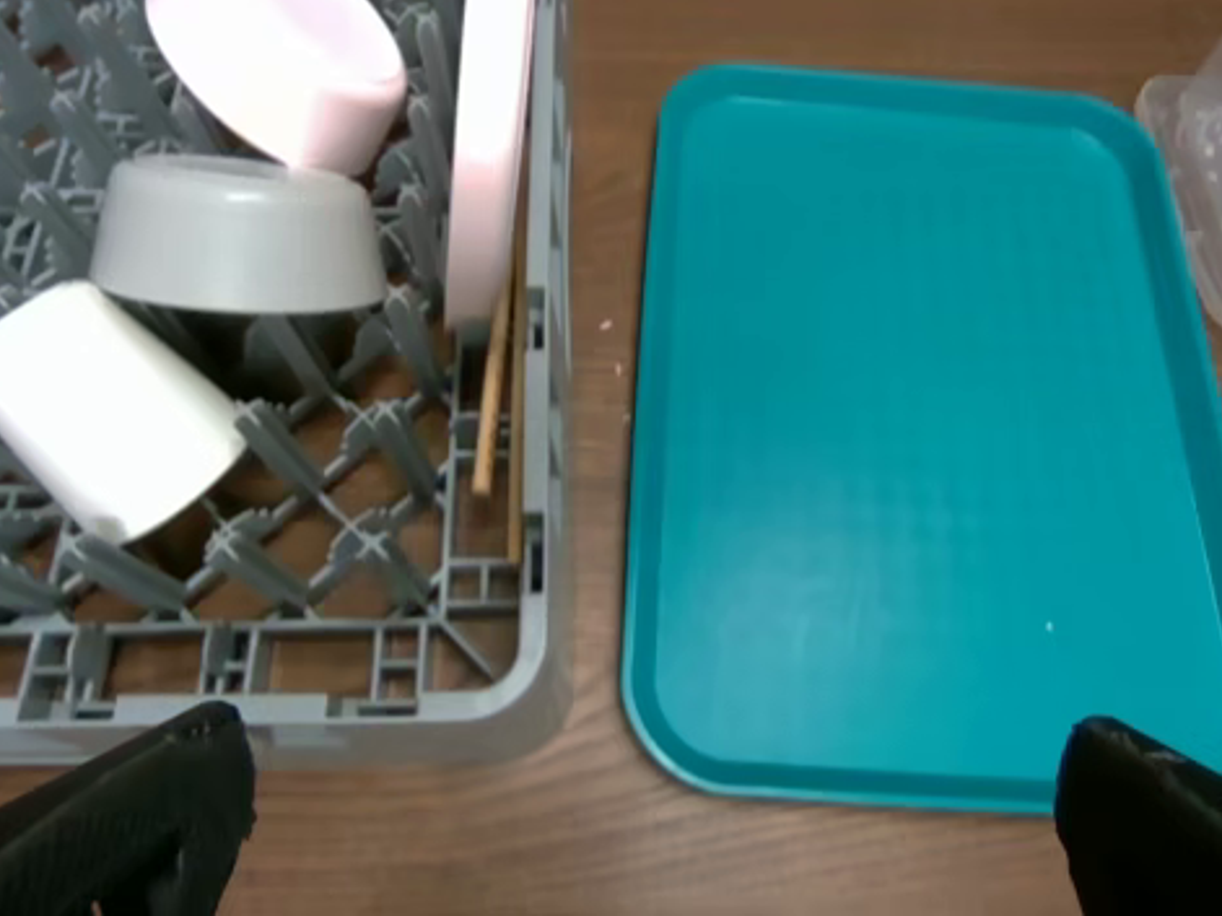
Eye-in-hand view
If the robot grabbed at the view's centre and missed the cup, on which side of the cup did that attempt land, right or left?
Right
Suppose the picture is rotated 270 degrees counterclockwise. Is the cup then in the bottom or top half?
Top
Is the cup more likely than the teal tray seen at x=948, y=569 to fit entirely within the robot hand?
Yes
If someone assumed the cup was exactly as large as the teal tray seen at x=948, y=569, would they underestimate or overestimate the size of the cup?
Overestimate
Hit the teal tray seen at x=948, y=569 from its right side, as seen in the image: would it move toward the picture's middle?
Yes
